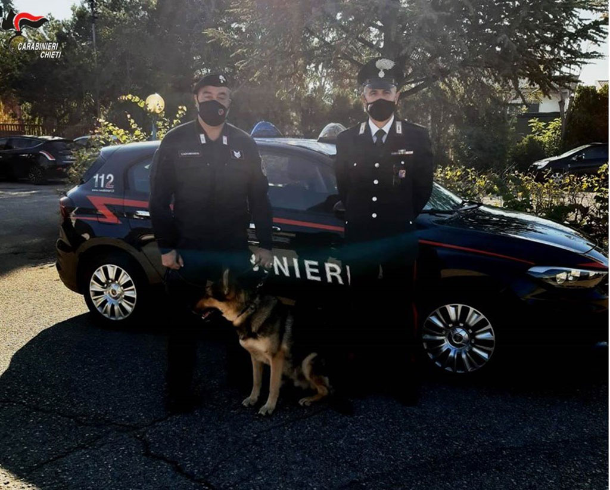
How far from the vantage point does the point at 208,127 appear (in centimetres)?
327

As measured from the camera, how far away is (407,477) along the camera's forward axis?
2678 millimetres

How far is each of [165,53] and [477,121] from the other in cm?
1796

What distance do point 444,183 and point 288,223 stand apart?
15.1 ft

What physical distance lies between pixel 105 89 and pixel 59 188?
1617 cm

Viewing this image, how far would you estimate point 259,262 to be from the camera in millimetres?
3406

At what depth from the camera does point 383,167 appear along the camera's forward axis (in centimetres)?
344

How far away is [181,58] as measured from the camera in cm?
3067

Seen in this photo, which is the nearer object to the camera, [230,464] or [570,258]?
[230,464]

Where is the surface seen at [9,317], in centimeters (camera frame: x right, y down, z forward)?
(-260, 64, 502)

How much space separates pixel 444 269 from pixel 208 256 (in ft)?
4.91

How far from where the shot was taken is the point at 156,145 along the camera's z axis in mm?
4602

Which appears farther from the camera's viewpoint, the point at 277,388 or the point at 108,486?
the point at 277,388

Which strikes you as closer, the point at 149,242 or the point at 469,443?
the point at 469,443

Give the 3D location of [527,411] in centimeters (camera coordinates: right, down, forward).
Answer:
(131, 98, 336)

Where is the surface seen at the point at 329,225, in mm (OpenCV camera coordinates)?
(169, -132, 3900)

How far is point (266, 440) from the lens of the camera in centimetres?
303

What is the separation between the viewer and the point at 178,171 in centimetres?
320

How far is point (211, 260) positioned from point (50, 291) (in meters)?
3.42

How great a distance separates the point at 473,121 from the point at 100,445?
65.8 feet

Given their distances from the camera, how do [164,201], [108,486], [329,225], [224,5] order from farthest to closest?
[224,5] > [329,225] > [164,201] > [108,486]

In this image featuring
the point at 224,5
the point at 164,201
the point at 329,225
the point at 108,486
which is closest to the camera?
the point at 108,486

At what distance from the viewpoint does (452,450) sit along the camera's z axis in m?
2.92
